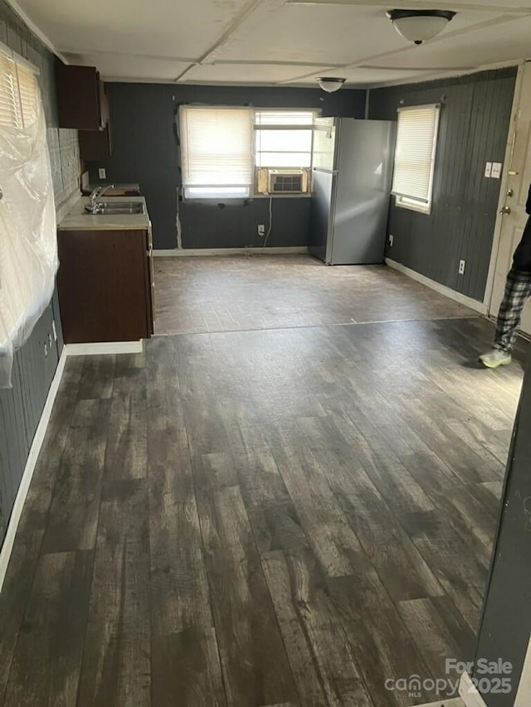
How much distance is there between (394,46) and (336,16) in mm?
1115

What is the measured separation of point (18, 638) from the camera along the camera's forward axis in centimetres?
183

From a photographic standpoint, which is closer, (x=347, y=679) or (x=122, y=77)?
(x=347, y=679)

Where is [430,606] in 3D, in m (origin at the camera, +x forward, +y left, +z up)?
(2.01, -0.56, -0.86)

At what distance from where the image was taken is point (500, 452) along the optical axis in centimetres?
297

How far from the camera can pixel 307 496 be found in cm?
261

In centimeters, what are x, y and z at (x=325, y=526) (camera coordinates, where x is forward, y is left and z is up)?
(240, -25, -71)

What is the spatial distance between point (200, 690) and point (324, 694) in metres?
0.36

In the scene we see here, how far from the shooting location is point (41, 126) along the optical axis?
2.86 metres

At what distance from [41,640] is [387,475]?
161cm

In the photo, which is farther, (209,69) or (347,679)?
(209,69)

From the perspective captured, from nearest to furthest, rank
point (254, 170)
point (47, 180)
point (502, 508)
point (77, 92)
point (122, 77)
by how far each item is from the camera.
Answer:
point (502, 508) → point (47, 180) → point (77, 92) → point (122, 77) → point (254, 170)

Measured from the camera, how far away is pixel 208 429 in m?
3.17

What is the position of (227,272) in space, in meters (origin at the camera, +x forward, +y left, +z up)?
(6.77, 0.43, 0.93)

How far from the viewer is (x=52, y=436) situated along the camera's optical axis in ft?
10.0

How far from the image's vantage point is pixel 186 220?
298 inches

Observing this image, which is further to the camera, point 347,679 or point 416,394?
point 416,394

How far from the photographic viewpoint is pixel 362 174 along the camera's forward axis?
6.95 metres

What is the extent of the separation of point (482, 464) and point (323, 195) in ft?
16.5

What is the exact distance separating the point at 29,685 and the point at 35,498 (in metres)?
0.97

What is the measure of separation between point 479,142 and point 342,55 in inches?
67.3

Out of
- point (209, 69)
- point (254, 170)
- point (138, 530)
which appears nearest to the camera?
point (138, 530)

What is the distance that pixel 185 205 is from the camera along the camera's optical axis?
24.6 ft
